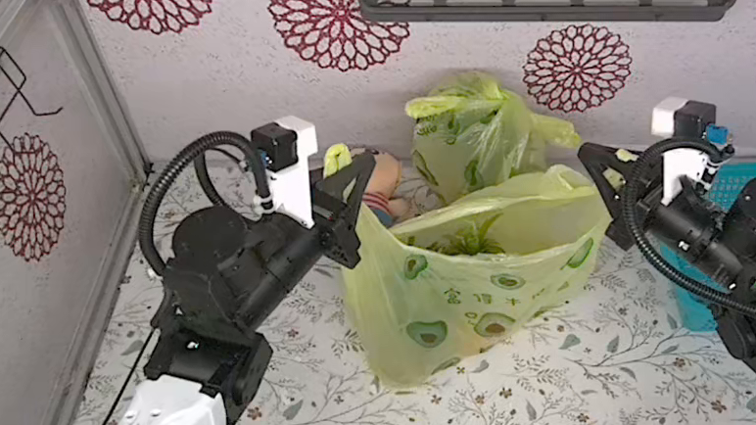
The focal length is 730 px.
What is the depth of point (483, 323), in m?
0.93
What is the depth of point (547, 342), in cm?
102.3
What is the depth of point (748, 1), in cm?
105.7
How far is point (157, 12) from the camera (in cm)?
105.8
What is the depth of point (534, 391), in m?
0.97
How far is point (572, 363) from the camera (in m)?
1.00
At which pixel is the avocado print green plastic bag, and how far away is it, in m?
(473, 133), 0.968 m
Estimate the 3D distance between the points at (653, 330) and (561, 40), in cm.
45.4
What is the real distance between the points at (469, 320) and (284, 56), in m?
0.52
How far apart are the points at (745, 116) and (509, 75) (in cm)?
40.9
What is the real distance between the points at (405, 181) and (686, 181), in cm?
61.0
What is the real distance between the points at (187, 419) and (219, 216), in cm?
15.3
